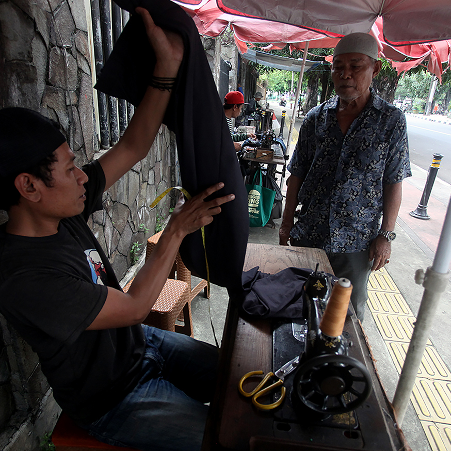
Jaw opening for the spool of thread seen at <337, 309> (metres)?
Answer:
Best guess: 0.041m.
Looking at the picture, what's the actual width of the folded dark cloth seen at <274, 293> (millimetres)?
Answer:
214mm, roughly.
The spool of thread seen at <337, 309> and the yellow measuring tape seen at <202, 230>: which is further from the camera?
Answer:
The yellow measuring tape sits farther back.
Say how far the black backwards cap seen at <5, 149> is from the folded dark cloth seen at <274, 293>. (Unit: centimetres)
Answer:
Approximately 76.7cm.
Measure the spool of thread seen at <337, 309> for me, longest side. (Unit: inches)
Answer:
It's about 4.6in long.
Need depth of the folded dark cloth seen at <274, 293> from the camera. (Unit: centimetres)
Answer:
It's roughly 121.3cm from the lens.
